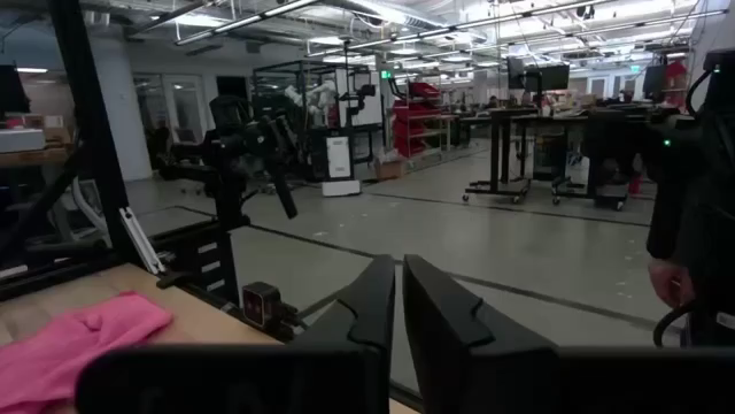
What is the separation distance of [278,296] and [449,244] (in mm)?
2432

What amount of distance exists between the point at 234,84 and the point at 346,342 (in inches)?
237.30

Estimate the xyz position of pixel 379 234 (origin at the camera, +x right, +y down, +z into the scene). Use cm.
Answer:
(8.0, 19.5, 309.0)

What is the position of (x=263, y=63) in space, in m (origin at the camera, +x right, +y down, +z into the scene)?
(-1.578, -2.173, 5.495)

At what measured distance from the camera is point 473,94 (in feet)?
17.204

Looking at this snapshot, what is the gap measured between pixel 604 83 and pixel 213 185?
5431mm

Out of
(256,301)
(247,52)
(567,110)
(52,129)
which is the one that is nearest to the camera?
(256,301)

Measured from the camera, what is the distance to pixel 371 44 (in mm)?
5183

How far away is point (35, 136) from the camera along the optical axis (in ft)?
6.033

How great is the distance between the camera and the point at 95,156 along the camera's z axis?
0.636 m

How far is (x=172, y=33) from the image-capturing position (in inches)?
198.41

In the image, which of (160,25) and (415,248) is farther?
(160,25)

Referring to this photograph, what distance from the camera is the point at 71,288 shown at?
2.038 feet

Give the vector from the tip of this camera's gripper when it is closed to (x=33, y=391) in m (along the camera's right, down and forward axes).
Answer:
(-0.331, 0.154, 0.243)

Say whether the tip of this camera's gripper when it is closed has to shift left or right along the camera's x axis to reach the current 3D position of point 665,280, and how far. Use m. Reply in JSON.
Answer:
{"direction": "right", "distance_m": 0.308}

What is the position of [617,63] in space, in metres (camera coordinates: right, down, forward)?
(3.151, -1.864, 4.684)

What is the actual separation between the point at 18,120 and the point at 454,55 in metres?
4.784

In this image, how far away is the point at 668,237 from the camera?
0.386 m

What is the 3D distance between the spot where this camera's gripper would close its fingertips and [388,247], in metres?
2.707

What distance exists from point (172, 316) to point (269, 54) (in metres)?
5.686

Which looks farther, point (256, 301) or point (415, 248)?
point (415, 248)

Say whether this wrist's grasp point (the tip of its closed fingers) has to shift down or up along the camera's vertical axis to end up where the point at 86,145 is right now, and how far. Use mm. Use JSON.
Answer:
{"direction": "up", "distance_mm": 130}

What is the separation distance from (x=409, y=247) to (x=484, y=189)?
1.581 metres

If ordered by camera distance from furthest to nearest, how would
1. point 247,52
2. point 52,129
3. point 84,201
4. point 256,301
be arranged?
point 247,52 > point 52,129 > point 84,201 > point 256,301

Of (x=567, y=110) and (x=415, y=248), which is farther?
(x=567, y=110)

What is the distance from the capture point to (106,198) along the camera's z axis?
2.157ft

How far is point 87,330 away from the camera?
450 millimetres
